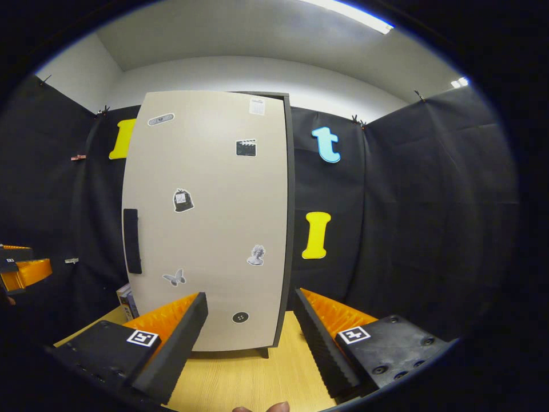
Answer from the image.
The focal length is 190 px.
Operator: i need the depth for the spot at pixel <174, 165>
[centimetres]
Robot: 30.6
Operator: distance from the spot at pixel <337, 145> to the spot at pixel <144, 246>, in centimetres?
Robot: 119.5
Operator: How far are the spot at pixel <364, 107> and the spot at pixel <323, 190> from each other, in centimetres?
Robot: 101.9
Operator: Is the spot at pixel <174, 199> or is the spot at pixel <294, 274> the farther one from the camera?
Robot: spot at pixel <294, 274>
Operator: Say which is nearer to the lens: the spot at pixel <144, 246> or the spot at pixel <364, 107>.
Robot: spot at pixel <144, 246>
